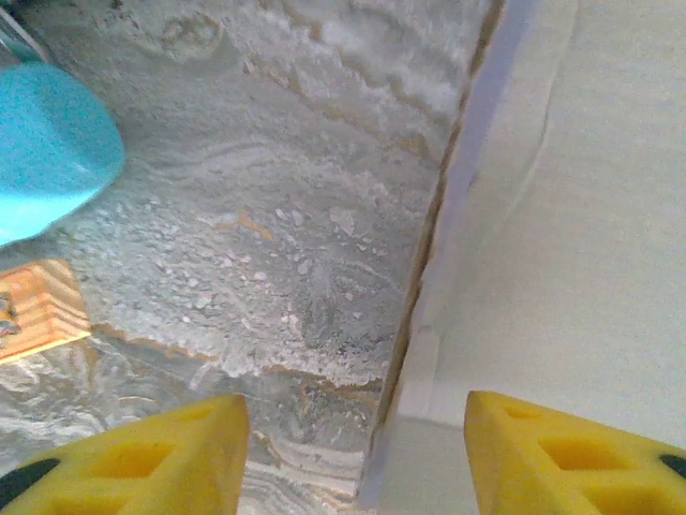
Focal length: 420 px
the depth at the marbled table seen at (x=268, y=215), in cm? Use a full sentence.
Relative to the camera, the marbled table seen at (x=268, y=215) sits at a depth of 14.6 centimetres.

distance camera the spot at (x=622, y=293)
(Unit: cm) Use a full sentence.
The camera sees the spot at (x=622, y=293) at a depth of 13.5 centimetres.

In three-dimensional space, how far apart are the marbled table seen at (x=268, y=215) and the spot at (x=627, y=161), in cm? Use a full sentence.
The Euclidean distance from the marbled table seen at (x=268, y=215) to the spot at (x=627, y=161) measures 11.9 centimetres.

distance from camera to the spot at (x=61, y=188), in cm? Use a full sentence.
Looking through the camera, the spot at (x=61, y=188) is about 12.2 centimetres away.

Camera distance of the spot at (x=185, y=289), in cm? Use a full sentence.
The camera is separated from the spot at (x=185, y=289) by 14.9 centimetres.

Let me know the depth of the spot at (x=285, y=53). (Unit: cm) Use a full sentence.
From the lens, the spot at (x=285, y=53) is about 14.3 centimetres away.

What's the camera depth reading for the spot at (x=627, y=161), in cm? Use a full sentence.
The spot at (x=627, y=161) appears at a camera distance of 13.4 centimetres.

